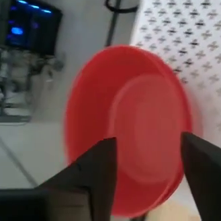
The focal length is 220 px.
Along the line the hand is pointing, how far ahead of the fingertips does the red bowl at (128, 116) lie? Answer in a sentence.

Looking down the gripper's axis, the fingertips are behind the red bowl at (128, 116) by 8.1 centimeters.

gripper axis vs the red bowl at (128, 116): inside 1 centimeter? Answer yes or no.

No

